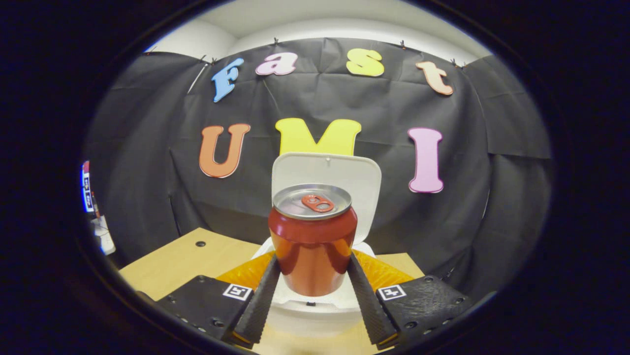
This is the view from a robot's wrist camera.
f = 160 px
> Please tell me the depth of the spot at pixel (234, 232) as seen from the camera.
roughly 69.3 cm
> Work out how far the spot at pixel (259, 176) is from the spot at pixel (311, 255).
roughly 61.7 cm
> is the spot at pixel (263, 150) further away than 30 cm from cam
Answer yes or no.
yes
